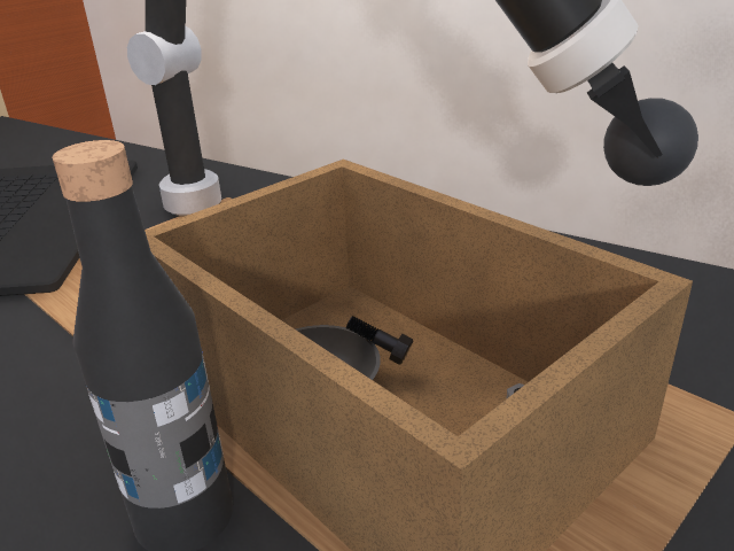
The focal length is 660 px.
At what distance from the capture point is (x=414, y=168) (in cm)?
105.4

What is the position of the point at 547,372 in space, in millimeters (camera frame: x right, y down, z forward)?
(85, 46, 313)

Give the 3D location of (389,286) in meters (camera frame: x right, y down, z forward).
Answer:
(0.019, 0.009, 0.569)

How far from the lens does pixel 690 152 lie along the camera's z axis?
493 mm

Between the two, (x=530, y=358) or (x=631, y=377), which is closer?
(x=631, y=377)

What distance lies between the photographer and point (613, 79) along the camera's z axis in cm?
43.9

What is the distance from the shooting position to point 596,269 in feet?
1.33

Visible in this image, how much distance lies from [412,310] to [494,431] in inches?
11.00

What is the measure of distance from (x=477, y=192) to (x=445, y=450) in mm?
779

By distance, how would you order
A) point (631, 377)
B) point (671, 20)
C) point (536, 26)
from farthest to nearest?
point (671, 20), point (536, 26), point (631, 377)

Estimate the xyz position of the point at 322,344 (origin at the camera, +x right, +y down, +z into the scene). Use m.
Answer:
(-0.034, 0.054, 0.512)

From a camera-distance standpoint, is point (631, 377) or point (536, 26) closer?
point (631, 377)

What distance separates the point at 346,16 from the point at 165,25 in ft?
1.29

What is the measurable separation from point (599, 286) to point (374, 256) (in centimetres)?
21.0

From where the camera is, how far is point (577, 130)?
0.89 m

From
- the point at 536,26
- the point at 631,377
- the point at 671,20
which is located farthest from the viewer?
the point at 671,20

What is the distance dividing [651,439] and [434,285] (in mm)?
188

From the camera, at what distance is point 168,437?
1.096ft

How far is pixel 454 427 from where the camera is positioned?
1.473ft

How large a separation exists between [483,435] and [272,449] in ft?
0.55

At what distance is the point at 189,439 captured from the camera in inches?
13.51

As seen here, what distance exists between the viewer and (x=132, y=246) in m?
0.30
